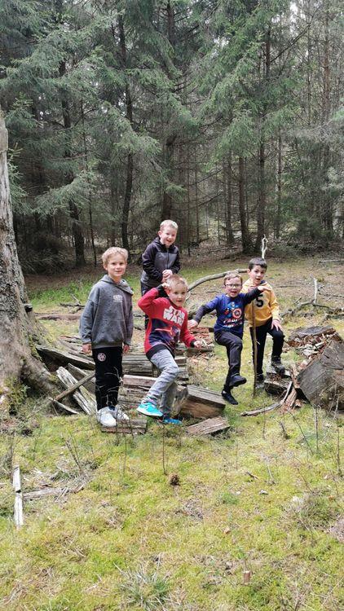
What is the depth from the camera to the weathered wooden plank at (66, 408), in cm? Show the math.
Edges: (50, 403), (78, 415)
Real span across the line of sight ≈ 36.4 cm
Apparent span = √((78 − 50)² + (415 − 403)²) = 30 px
Focal length ≈ 380 px
Depth = focal length × real span / apparent span = 380 × 36.4 / 30 = 461.1 cm
